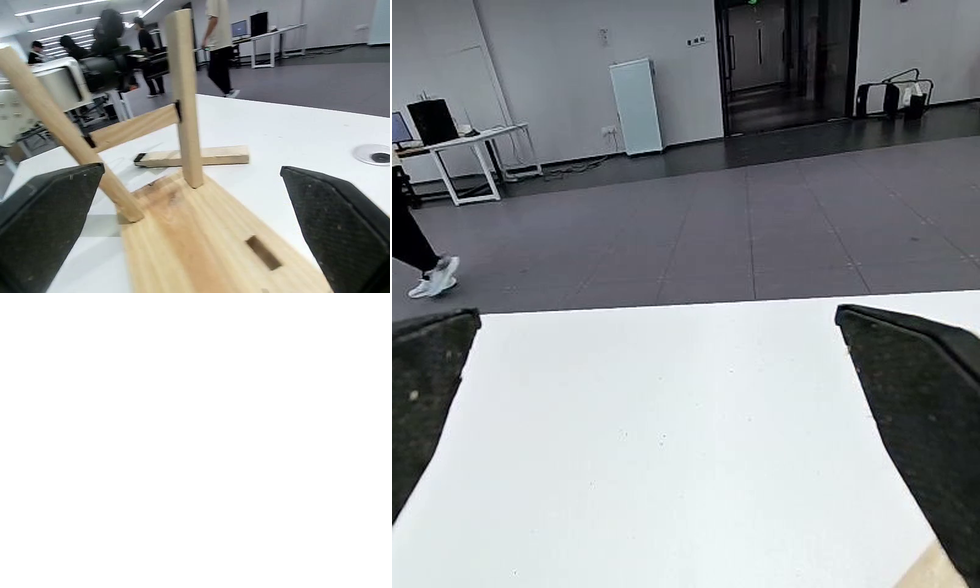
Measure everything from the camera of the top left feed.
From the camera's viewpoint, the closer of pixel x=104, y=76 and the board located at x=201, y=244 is the board located at x=201, y=244.
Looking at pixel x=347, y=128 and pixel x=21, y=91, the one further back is pixel x=347, y=128.
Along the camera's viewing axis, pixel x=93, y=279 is 20 centimetres out.
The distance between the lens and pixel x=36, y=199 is 6 centimetres.
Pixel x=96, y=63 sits 26 centimetres from the camera.
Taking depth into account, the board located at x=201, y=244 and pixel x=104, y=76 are 26 centimetres apart.
